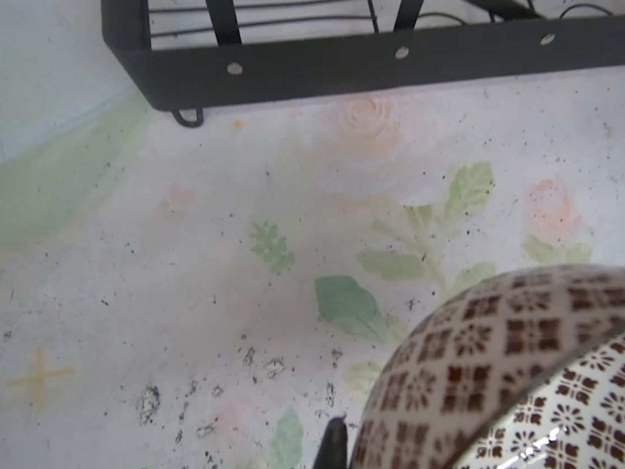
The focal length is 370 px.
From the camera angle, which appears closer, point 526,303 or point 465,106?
point 526,303

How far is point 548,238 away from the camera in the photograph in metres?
0.246

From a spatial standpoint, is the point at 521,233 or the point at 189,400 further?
the point at 521,233

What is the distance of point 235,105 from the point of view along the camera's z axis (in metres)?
0.268

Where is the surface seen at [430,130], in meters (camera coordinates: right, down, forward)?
(0.088, -0.072, 0.265)

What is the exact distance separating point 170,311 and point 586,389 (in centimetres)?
21.2

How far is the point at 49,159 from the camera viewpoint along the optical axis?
259 millimetres

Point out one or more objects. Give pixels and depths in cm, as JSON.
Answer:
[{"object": "tiled bowl", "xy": [593, 427], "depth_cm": 11.0}]

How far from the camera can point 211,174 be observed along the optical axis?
0.257 metres

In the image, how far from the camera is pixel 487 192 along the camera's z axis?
254mm

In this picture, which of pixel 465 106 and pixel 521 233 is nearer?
pixel 521 233

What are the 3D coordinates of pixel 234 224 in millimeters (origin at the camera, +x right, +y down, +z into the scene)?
(-48, -6, 249)

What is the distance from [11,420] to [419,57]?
295 mm

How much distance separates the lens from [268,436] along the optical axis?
22.0cm

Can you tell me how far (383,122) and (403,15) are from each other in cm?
8.0

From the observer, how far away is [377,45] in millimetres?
207

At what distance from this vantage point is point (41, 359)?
0.232 meters

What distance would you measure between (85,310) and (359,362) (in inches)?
6.37
